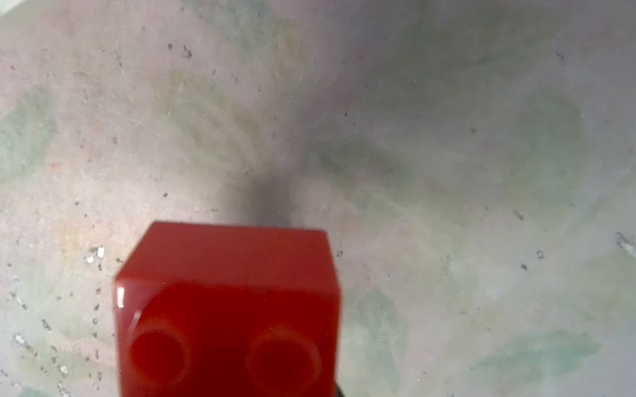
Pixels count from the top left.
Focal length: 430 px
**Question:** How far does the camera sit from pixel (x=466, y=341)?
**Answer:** 18 cm

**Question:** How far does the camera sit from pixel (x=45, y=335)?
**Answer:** 15 cm

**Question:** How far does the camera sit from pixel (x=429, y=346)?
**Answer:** 18 cm

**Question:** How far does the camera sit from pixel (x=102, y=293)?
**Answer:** 15 cm

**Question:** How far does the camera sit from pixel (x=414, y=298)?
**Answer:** 17 cm

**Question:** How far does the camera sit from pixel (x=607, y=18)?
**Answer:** 14 cm

